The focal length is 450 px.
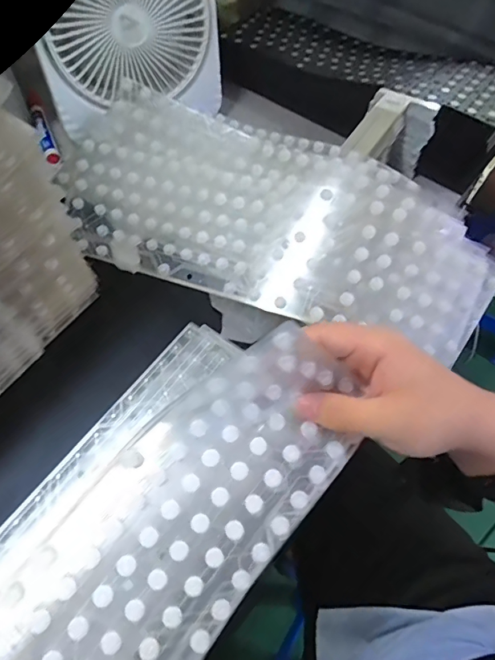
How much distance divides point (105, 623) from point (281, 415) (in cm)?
15.3

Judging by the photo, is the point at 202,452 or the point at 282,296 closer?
the point at 202,452

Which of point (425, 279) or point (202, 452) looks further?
point (425, 279)

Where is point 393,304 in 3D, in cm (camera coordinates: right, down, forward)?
(11.9, -2.1, 37.0)

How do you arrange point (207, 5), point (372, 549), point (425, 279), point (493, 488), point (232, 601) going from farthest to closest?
point (372, 549) → point (207, 5) → point (425, 279) → point (493, 488) → point (232, 601)

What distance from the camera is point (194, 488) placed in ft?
0.907

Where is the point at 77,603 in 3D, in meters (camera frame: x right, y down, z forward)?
(-0.095, 0.153, 0.253)

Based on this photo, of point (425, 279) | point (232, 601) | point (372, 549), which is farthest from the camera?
point (372, 549)

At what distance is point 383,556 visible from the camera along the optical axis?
0.571m

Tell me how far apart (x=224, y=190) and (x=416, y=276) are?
185 mm

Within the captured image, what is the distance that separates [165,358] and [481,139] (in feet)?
1.313

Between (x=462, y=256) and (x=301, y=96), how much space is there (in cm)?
33.6

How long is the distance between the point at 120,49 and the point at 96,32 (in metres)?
0.027

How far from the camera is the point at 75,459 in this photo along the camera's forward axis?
338mm

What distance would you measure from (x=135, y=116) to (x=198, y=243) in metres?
0.150

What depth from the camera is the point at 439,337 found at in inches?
14.88

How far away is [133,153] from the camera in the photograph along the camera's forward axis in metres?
0.441

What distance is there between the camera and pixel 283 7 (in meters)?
0.665

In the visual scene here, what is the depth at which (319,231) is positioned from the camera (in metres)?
0.376

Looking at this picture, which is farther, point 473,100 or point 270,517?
point 473,100

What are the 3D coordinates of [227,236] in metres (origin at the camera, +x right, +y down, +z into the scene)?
(-0.018, -0.083, 0.405)

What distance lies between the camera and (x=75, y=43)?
46.3cm

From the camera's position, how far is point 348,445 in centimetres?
29.5
